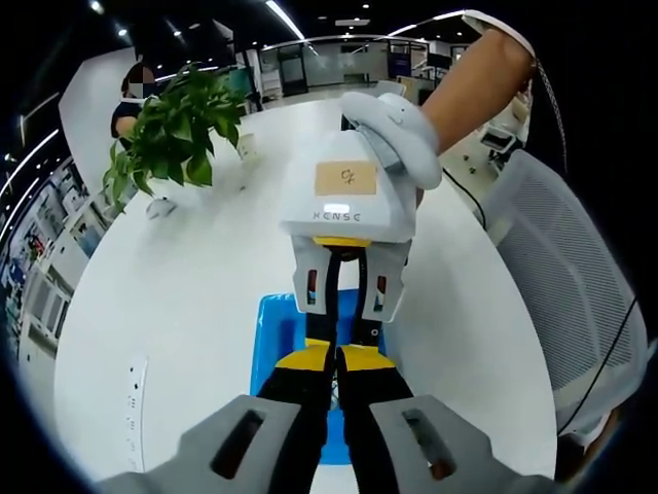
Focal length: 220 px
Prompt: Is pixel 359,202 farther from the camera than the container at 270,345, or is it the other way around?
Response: The container at 270,345.

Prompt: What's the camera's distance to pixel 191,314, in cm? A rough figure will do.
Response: Roughly 27cm.

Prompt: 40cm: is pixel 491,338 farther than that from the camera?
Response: No.

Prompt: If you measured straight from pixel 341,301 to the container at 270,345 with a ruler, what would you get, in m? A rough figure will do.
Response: Roughly 0.09m.

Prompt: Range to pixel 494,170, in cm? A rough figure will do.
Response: Roughly 181cm.

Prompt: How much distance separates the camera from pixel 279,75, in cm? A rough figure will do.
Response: Roughly 435cm.

